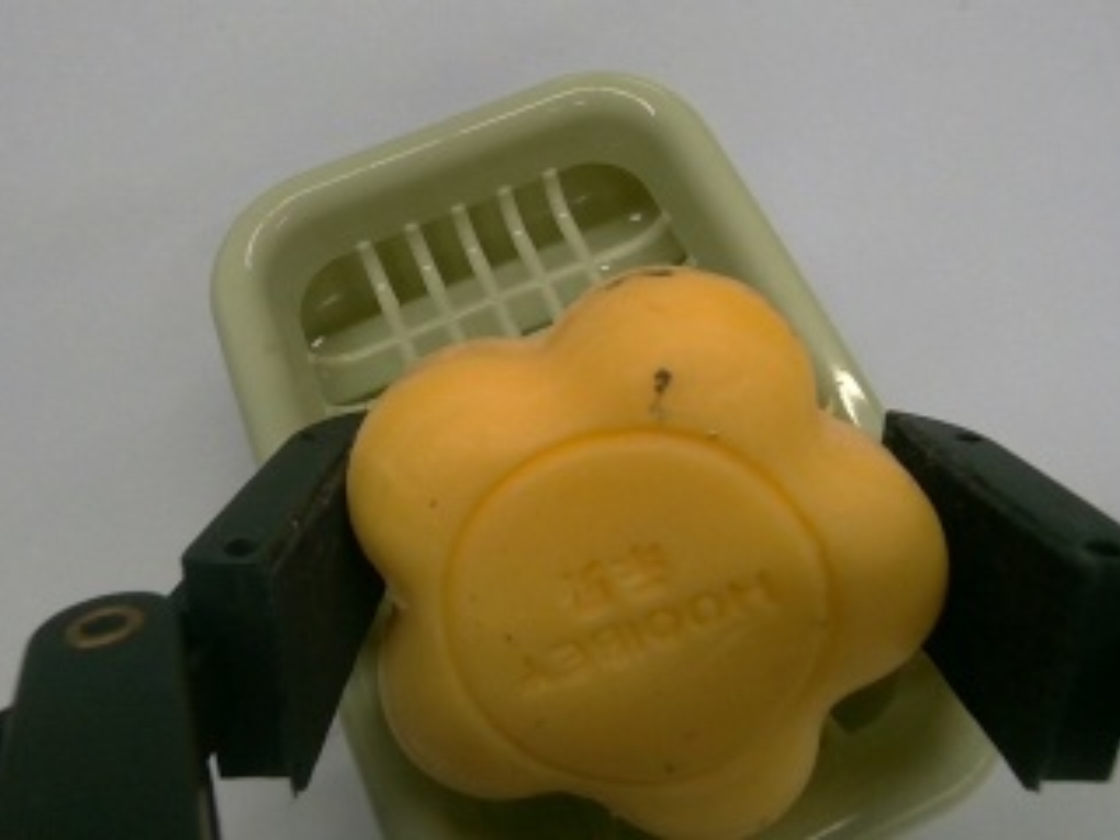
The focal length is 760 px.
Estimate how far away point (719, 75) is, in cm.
16.6
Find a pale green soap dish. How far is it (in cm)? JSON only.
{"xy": [432, 243], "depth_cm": 13.4}
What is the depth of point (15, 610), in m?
0.134
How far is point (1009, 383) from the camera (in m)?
0.143
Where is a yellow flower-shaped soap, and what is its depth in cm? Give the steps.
Pixel: (656, 547)
Edge pixels: (448, 350), (798, 792)
Apparent size = sqrt((798 - 448)^2 + (792 - 350)^2) = 564 px
Real size ≈ 5.5 cm
Distance from the camera = focal length * real size / apparent size = 760 * 5.5 / 564 = 7.4 cm
